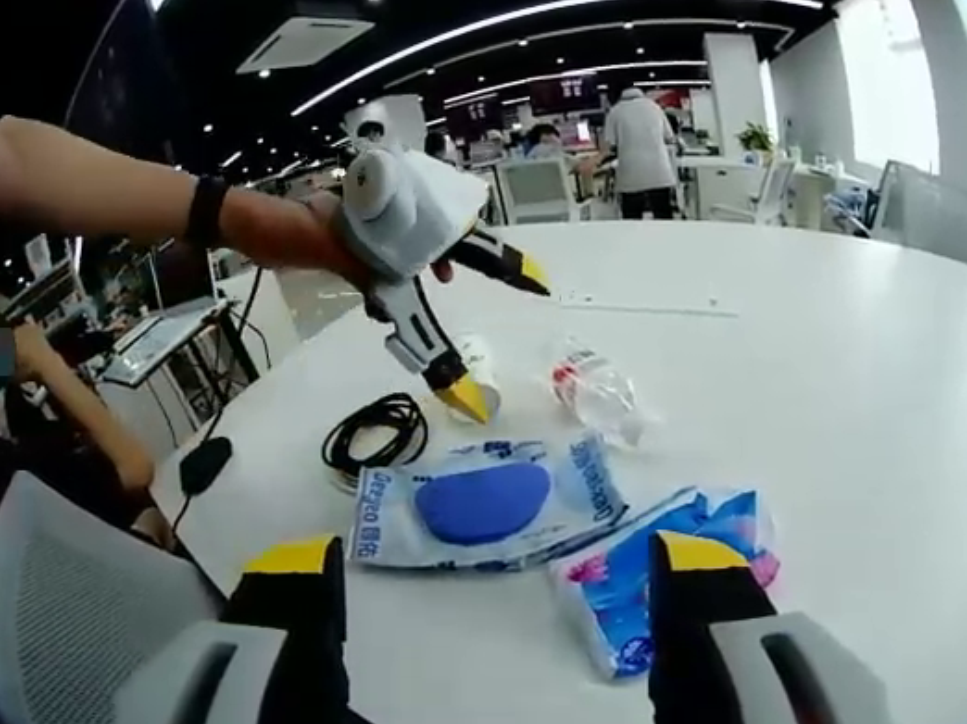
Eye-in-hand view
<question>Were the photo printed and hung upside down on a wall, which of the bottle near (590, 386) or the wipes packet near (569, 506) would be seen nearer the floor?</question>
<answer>the bottle</answer>
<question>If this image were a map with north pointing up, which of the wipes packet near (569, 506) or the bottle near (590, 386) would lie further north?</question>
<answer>the bottle</answer>
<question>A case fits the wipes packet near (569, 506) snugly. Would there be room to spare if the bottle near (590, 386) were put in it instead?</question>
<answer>yes</answer>
